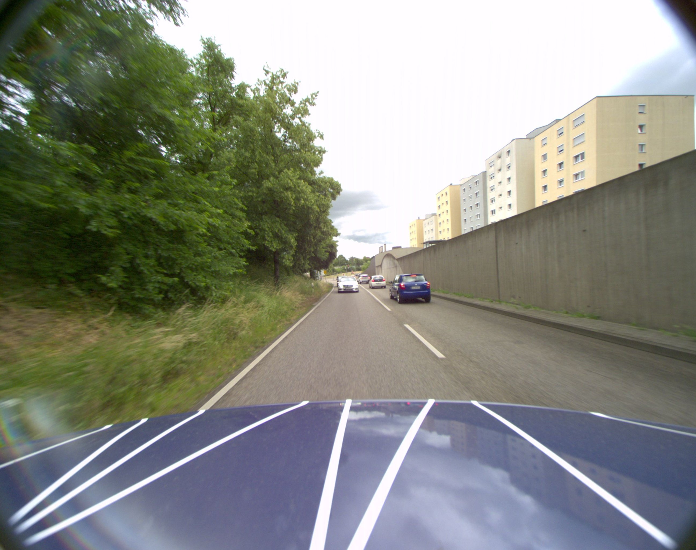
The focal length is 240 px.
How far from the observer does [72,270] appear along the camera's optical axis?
5.24 m

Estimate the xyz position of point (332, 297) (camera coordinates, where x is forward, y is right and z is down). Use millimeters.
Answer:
(18767, -1290, 1481)

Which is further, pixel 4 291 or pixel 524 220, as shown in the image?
pixel 524 220

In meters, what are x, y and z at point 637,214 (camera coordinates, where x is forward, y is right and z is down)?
(5.09, 6.00, -1.31)

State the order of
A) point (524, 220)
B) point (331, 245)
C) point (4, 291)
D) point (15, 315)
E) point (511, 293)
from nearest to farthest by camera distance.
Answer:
point (15, 315) → point (4, 291) → point (524, 220) → point (511, 293) → point (331, 245)

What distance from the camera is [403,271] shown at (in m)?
28.7

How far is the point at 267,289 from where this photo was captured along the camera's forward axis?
41.8 feet

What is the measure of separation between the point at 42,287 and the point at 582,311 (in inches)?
485

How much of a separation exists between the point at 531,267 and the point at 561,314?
1.73 metres

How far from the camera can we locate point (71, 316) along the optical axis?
4.75 m

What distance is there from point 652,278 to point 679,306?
2.10 ft

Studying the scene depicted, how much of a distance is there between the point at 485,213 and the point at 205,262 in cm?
6224

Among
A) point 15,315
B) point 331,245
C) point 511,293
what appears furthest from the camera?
point 331,245

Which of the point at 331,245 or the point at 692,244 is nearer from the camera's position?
the point at 692,244

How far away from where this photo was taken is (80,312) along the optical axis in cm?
497

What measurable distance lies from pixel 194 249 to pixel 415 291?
856cm

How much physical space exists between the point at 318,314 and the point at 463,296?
26.1 feet

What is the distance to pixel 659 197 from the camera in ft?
15.5

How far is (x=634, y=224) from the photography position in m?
5.17

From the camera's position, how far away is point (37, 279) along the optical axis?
4740 mm

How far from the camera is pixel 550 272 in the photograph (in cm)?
741

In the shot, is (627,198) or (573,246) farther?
(573,246)

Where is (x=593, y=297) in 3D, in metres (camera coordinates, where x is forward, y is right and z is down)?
(6.12, 6.12, 0.51)
